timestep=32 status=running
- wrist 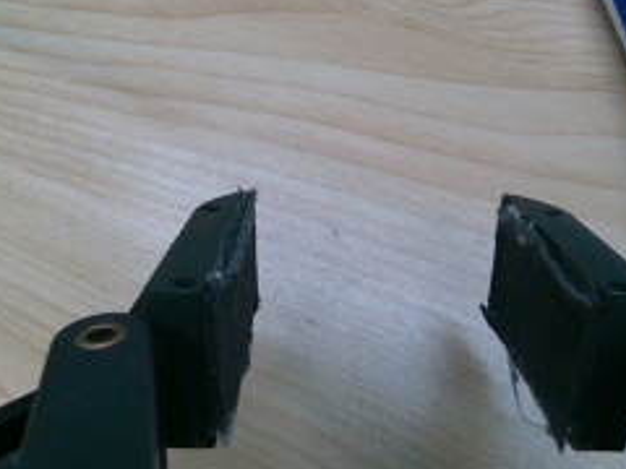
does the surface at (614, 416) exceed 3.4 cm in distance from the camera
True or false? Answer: true
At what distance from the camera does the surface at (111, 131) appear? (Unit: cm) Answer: Maybe 14.9 cm.
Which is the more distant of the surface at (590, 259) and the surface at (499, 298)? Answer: The surface at (499, 298) is further away.
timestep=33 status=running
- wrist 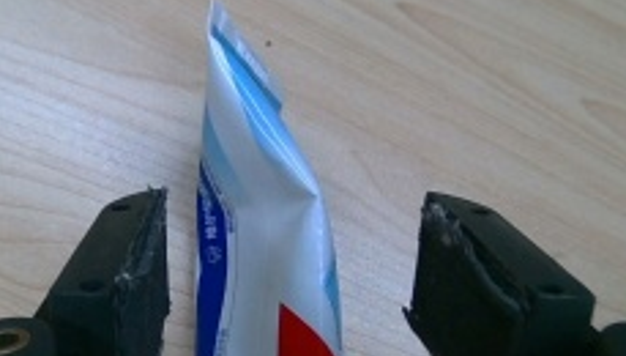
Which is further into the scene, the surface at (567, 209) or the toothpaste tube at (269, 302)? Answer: The surface at (567, 209).
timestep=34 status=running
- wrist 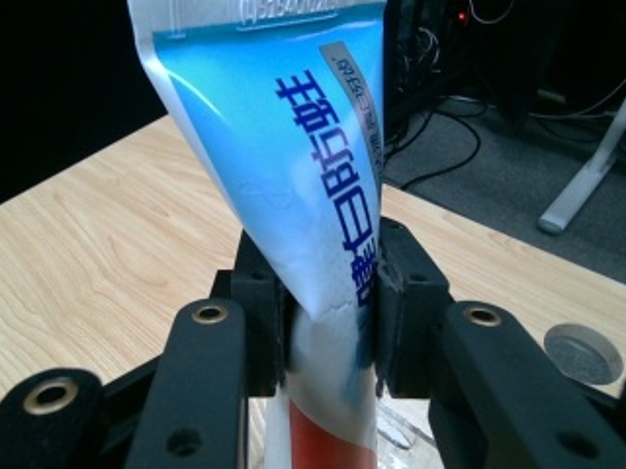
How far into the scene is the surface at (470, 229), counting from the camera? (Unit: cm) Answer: Maybe 41.1 cm.
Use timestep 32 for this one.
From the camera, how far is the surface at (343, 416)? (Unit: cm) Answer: Its depth is about 11.2 cm.
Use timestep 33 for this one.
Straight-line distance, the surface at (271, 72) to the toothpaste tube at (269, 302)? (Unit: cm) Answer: That's roughly 9.0 cm.
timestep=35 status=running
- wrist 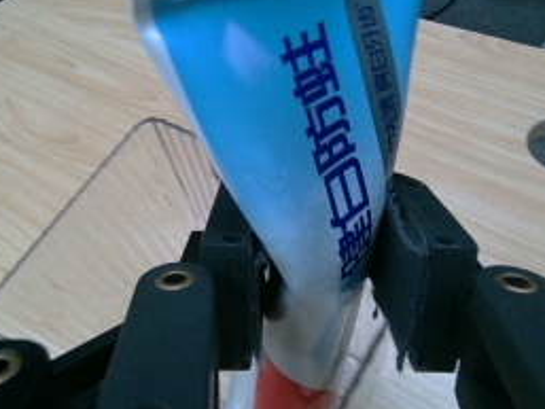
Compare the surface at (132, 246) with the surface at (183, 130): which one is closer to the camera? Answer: It looks like the surface at (183, 130) is nearer.
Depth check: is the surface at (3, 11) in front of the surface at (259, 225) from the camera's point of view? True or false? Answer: false
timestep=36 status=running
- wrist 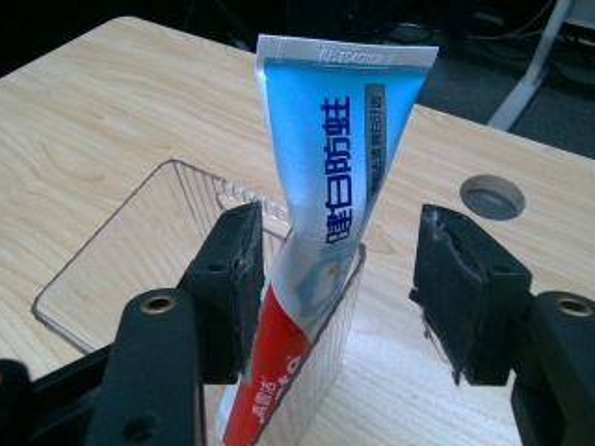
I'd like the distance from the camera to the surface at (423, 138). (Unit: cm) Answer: Close to 36.7 cm.
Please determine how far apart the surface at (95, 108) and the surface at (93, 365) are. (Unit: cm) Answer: It's about 43.5 cm.
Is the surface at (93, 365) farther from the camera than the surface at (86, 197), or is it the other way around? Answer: The surface at (86, 197) lies farther out.
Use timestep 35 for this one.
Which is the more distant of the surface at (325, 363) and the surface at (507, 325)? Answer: The surface at (325, 363).
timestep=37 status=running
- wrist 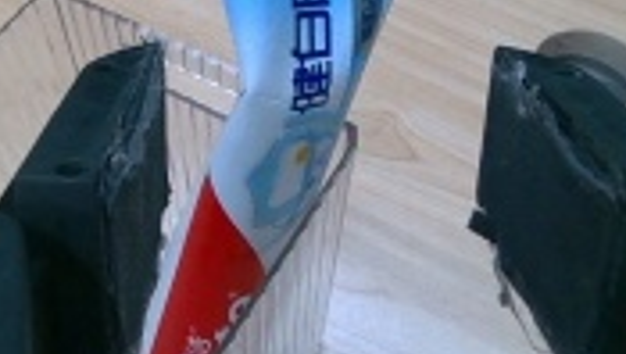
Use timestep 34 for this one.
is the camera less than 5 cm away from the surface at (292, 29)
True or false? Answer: false
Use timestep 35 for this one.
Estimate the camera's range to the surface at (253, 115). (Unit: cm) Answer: Somewhere near 6.6 cm.
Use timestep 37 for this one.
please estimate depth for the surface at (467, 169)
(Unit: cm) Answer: The depth is 33.0 cm.
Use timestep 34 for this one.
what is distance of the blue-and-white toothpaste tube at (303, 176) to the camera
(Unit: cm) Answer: It's roughly 7.1 cm from the lens.
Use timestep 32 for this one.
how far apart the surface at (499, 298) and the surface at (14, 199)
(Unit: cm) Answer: Just about 11.4 cm.
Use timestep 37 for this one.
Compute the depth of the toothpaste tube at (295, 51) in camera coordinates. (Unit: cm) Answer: About 15.0 cm.
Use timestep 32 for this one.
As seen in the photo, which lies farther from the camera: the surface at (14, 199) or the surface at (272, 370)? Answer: The surface at (14, 199) is deeper.
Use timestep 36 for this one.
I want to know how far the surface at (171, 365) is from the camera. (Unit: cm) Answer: Depth: 5.7 cm.
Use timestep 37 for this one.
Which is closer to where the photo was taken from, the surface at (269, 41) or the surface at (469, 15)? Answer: It looks like the surface at (269, 41) is nearer.
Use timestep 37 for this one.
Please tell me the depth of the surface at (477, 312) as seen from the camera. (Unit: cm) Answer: 29.3 cm from the camera.
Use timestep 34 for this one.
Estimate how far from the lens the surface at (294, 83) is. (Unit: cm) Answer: Approximately 6.9 cm.
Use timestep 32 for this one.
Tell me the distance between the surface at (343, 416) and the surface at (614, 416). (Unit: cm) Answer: Somewhere around 5.3 cm.
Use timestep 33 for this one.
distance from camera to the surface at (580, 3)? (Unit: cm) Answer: Looks like 24.6 cm.
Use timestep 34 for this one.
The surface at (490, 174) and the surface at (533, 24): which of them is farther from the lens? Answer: The surface at (490, 174) is further away.
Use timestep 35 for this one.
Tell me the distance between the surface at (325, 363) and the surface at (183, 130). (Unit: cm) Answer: Approximately 9.9 cm.
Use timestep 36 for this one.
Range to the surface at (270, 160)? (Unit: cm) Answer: I'd say 36.5 cm.
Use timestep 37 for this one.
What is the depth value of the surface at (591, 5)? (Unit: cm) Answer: 38.8 cm, roughly.
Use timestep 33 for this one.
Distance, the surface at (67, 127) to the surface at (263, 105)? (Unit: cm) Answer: I'd say 6.7 cm.
